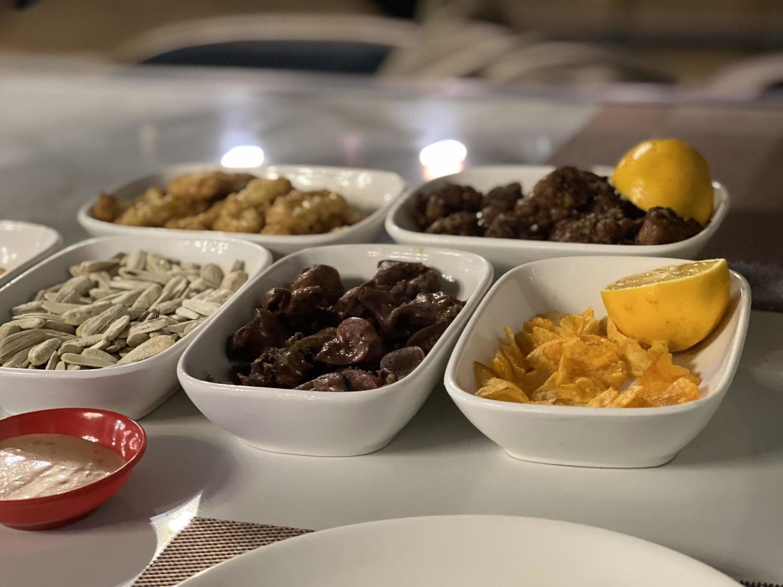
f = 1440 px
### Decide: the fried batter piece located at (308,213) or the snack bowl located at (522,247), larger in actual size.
the snack bowl

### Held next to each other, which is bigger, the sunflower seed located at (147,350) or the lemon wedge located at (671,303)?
the lemon wedge

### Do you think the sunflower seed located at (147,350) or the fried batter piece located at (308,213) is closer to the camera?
the sunflower seed

